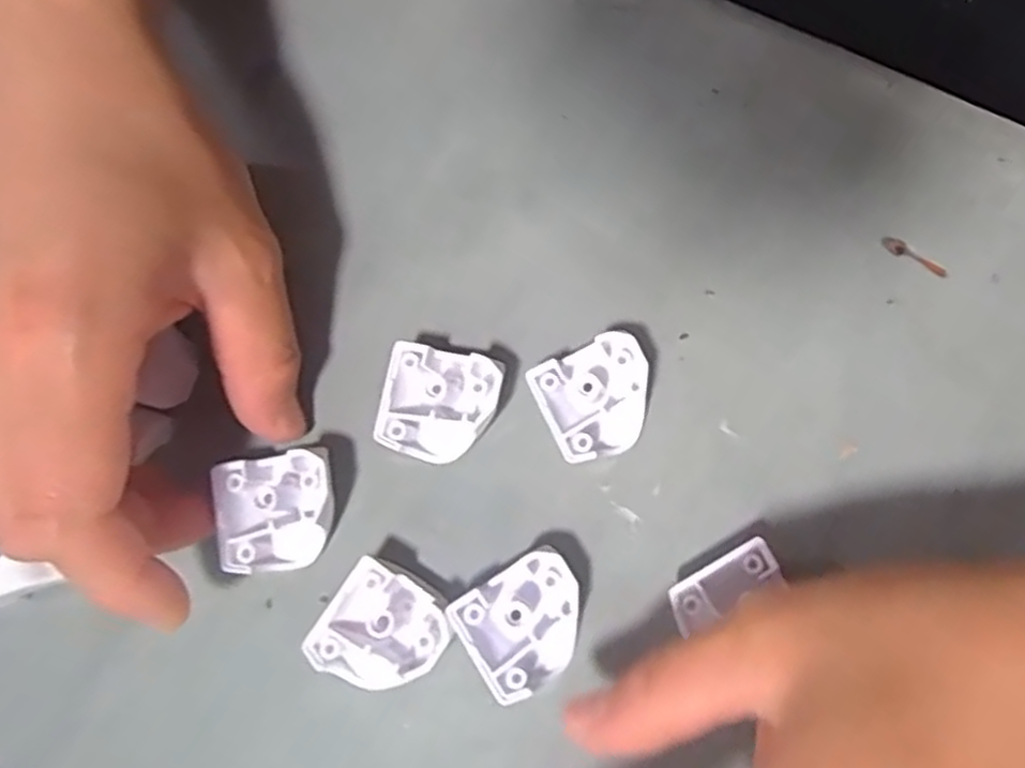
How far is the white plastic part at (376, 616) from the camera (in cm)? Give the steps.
Edge pixels: (417, 580), (347, 683)
True size ~ 3.3 cm
Apparent size = sqrt((417 - 347)**2 + (683 - 580)**2) = 125 px
Focal length ~ 760 px
Distance = focal length * true size / apparent size = 760 * 3.3 / 125 = 20.1 cm
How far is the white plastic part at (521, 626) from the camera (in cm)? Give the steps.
Edge pixels: (469, 657), (579, 585)
True size ~ 3.5 cm
Apparent size = sqrt((579 - 469)**2 + (657 - 585)**2) = 131 px
Distance = focal length * true size / apparent size = 760 * 3.5 / 131 = 20.3 cm
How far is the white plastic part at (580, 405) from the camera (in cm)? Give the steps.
Edge pixels: (541, 414), (649, 361)
True size ~ 3.4 cm
Apparent size = sqrt((649 - 541)**2 + (414 - 361)**2) = 120 px
Distance = focal length * true size / apparent size = 760 * 3.4 / 120 = 21.5 cm
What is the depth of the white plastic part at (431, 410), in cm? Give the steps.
Edge pixels: (450, 351), (426, 462)
True size ~ 3.3 cm
Apparent size = sqrt((450 - 426)**2 + (462 - 351)**2) = 114 px
Distance = focal length * true size / apparent size = 760 * 3.3 / 114 = 22.0 cm
